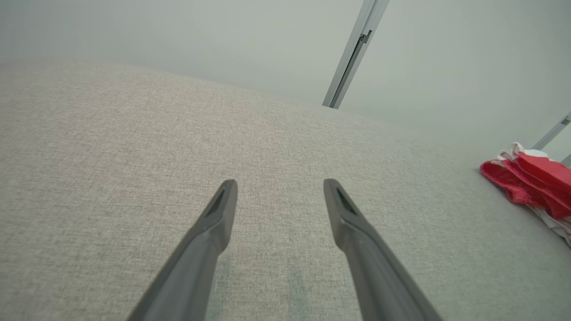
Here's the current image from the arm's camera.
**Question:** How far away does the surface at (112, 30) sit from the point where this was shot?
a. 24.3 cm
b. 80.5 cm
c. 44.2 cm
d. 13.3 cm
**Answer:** c

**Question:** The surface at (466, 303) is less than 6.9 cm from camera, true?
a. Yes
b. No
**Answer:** b

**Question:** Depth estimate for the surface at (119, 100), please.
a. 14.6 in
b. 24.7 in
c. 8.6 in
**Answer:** c

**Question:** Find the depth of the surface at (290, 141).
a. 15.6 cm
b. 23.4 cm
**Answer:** b

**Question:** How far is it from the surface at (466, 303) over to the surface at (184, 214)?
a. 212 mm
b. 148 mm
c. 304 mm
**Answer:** a

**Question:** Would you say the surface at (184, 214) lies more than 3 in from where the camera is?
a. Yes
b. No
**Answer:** a

